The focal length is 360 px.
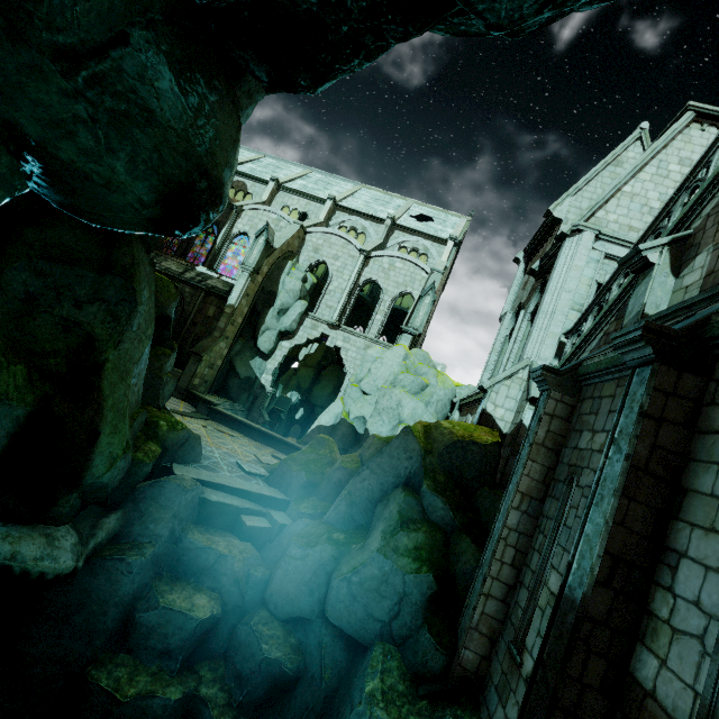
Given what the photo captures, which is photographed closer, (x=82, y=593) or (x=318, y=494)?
(x=82, y=593)

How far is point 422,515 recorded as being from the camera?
877cm

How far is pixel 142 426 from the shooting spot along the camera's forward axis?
31.5 feet

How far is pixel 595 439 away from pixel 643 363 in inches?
81.9

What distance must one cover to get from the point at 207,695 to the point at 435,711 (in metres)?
4.56

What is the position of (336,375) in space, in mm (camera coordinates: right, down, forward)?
(-2613, 1848, 40781)

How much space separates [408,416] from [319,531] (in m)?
10.1

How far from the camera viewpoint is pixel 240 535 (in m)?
9.73

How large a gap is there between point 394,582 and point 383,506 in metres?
1.91

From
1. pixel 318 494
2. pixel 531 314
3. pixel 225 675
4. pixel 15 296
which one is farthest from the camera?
pixel 531 314

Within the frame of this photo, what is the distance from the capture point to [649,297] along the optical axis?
294 inches

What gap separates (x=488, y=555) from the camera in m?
7.16

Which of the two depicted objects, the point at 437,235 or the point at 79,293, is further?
the point at 437,235

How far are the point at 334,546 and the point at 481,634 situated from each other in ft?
11.6

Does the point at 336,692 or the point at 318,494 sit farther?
the point at 318,494

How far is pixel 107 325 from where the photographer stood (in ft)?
24.8

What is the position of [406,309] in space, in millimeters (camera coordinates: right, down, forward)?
(5305, -5689, 40906)

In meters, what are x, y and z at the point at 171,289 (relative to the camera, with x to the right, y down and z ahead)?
(-5.77, -2.15, 11.02)

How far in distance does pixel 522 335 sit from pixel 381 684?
43.6 feet

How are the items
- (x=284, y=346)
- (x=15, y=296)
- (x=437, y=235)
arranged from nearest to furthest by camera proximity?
1. (x=15, y=296)
2. (x=284, y=346)
3. (x=437, y=235)

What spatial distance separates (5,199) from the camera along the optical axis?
498cm

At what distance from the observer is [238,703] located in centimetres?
723

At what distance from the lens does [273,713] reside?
735cm
